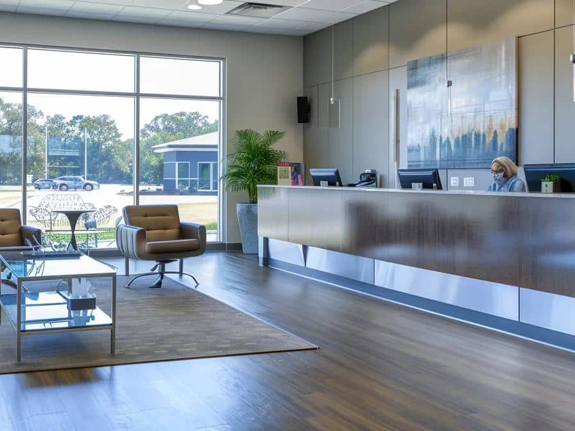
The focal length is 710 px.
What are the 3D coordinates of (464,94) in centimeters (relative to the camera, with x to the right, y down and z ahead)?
(189, -131, 795)

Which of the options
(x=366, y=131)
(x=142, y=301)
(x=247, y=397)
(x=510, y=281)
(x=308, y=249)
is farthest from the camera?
(x=366, y=131)

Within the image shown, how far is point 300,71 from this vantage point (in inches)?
420

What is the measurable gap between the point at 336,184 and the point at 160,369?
13.2 feet

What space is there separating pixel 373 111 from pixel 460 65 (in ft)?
4.99

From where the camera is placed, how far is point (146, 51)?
9.44 m

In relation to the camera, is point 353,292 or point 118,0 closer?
point 353,292

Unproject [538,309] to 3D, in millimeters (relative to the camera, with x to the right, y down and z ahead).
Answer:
(1639, 620, 4904)

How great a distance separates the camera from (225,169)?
1017 cm

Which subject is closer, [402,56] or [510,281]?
[510,281]

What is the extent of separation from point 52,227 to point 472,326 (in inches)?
229

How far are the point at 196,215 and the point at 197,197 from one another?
0.26 metres

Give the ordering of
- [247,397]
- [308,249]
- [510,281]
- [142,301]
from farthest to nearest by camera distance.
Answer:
[308,249], [142,301], [510,281], [247,397]

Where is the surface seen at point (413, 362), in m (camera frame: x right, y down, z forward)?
(0.74, 0.87, 4.31)

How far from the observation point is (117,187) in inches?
375

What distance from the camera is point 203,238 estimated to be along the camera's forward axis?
6985mm

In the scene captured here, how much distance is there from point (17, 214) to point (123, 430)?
4295 mm

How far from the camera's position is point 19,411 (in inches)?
125

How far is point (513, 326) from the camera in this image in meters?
5.12

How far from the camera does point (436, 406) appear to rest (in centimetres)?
349

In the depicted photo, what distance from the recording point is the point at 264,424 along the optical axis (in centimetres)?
315

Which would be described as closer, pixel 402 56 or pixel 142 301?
pixel 142 301

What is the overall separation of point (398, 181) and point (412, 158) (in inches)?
13.2
